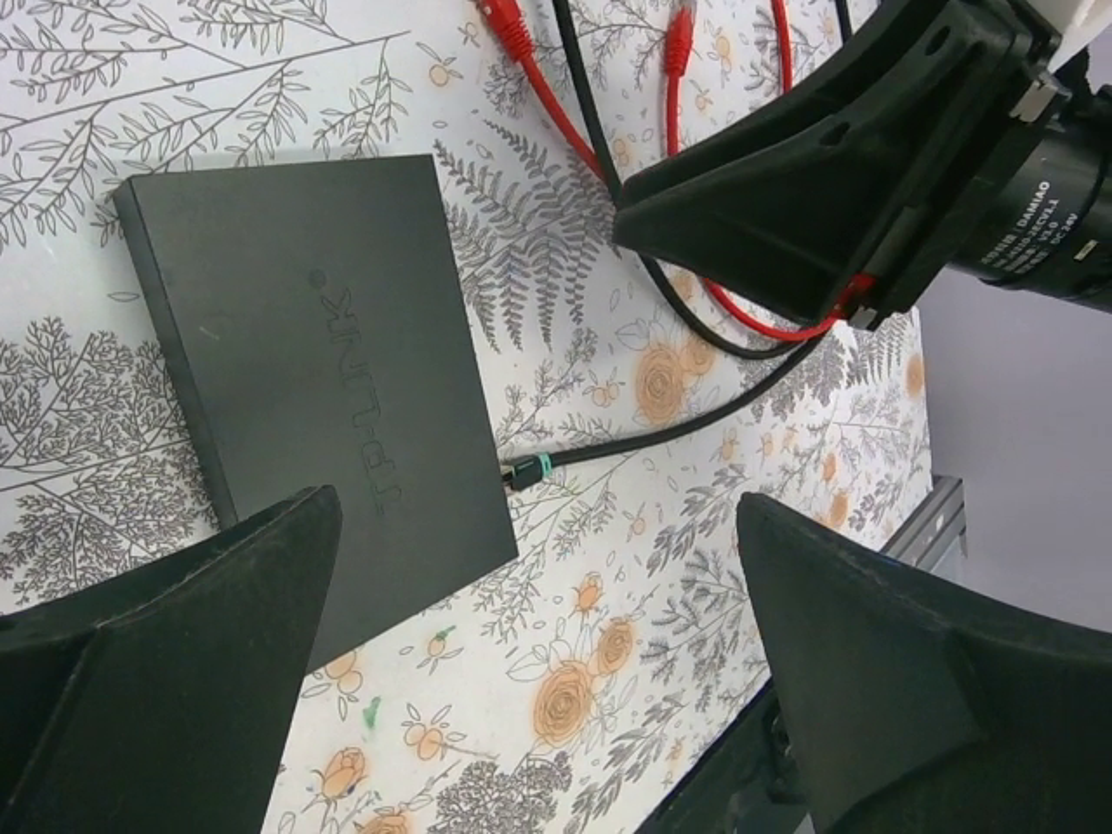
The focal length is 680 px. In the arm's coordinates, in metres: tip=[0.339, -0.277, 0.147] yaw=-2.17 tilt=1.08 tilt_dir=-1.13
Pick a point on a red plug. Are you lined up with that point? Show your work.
Red plug: pixel (515, 35)
Going straight down, the gripper lands at: (328, 474)
Error right in the image ~ 0.090 m
Error up in the image ~ 0.182 m
Image right, in the arm's axes = (cos(yaw), sin(yaw)) = (cos(-2.17), sin(-2.17)) = (-0.564, -0.826)
Image up, in the arm's axes = (-sin(yaw), cos(yaw)) = (0.826, -0.564)
Move = error right * image right + error up * image up = 0.090 * (-0.564, -0.826) + 0.182 * (0.826, -0.564) = (0.100, -0.177) m
New position = tip + move = (0.339, -0.277) + (0.100, -0.177) = (0.439, -0.454) m
Length of the move = sqrt(0.100**2 + (-0.177)**2) = 0.203 m
Lined up (within 0.02 m)? 0.203 >= 0.02, so no
